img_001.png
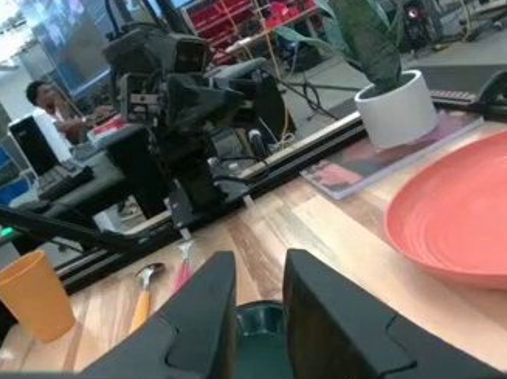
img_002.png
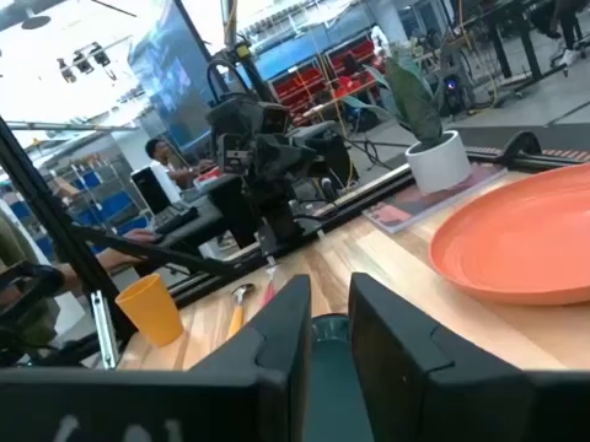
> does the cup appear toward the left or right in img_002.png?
Left
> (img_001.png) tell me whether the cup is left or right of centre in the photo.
Left
